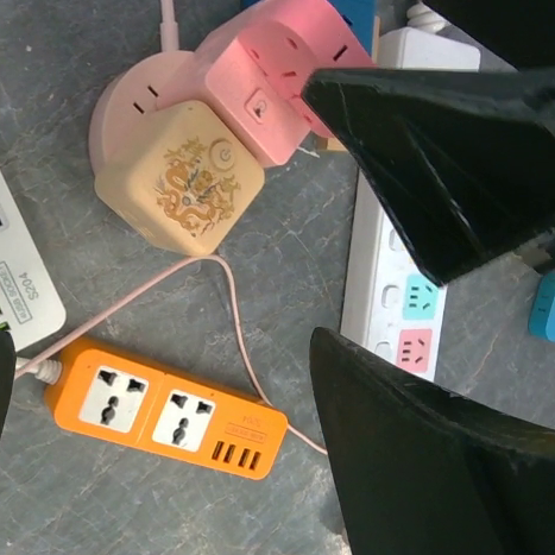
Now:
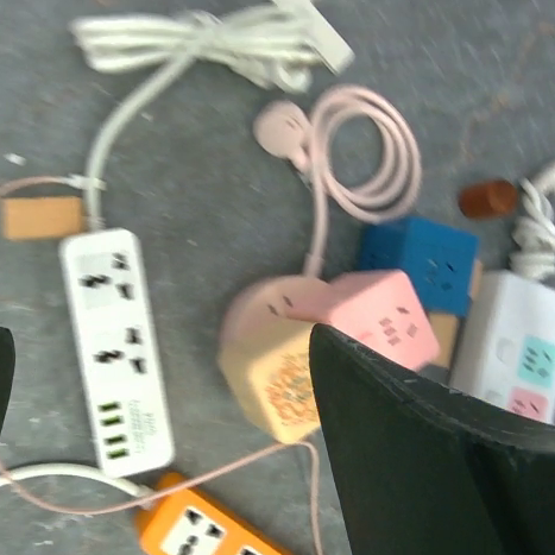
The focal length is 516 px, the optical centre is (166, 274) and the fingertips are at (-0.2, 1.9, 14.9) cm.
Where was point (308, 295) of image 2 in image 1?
[172, 74]
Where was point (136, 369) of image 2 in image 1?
out of view
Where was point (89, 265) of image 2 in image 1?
out of view
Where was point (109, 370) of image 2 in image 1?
out of view
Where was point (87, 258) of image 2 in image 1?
out of view
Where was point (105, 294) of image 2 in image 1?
out of view
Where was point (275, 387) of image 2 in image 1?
[168, 196]
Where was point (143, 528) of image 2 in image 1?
[54, 403]
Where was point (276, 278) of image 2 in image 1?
[134, 67]
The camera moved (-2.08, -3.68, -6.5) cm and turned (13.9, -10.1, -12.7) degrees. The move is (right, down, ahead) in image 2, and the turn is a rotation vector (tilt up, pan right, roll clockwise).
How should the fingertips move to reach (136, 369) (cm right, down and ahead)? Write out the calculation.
In image 1: out of view, so can't triangulate
Depth by eye ≈ 33.5 cm
Right of the camera = (x − centre x) × depth / focal length = (136 − 166) × 33.5 / 516 = -1.9 cm
Down from the camera = (y − centre y) × depth / focal length = (369 − 274) × 33.5 / 516 = 6.2 cm
Offset = (right, down, depth) − fingertips = (-1.9, 6.2, 33.5) − (-0.2, 1.9, 14.9) = (-1.7, 4.3, 18.6) cm
Is that point where the fingertips would close? no
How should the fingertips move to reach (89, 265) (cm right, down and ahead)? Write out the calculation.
In image 1: out of view, so can't triangulate
Depth by eye ≈ 33.0 cm
Right of the camera = (x − centre x) × depth / focal length = (89 − 166) × 33.0 / 516 = -4.9 cm
Down from the camera = (y − centre y) × depth / focal length = (265 − 274) × 33.0 / 516 = -0.6 cm
Offset = (right, down, depth) − fingertips = (-4.9, -0.6, 33.0) − (-0.2, 1.9, 14.9) = (-4.7, -2.5, 18.1) cm
Is that point where the fingertips would close? no
